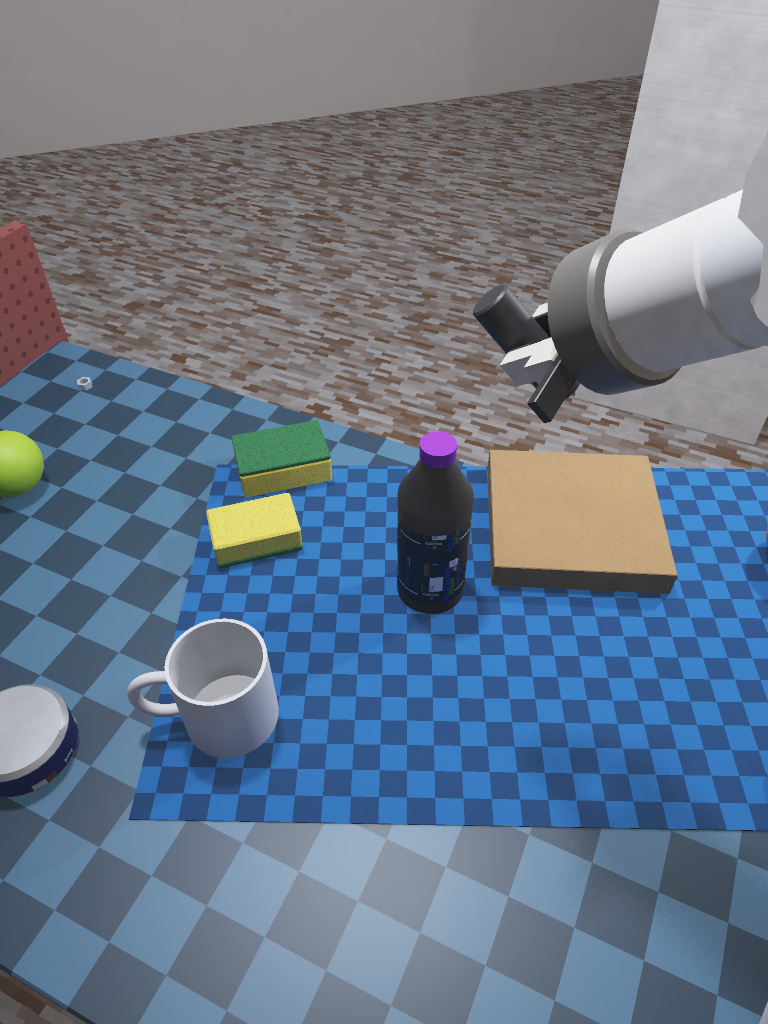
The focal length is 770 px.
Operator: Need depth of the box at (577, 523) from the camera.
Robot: Close to 767 millimetres.
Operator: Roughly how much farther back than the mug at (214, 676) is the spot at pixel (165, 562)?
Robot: 105 millimetres farther.
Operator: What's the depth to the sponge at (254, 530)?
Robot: 762 millimetres.
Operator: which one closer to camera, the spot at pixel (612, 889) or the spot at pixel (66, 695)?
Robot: The nearer one is the spot at pixel (612, 889).
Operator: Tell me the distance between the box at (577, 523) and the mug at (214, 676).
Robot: Looks like 377 millimetres.
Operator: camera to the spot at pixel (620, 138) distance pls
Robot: Estimated at 3402 millimetres.
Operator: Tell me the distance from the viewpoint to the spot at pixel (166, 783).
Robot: Estimated at 617 millimetres.
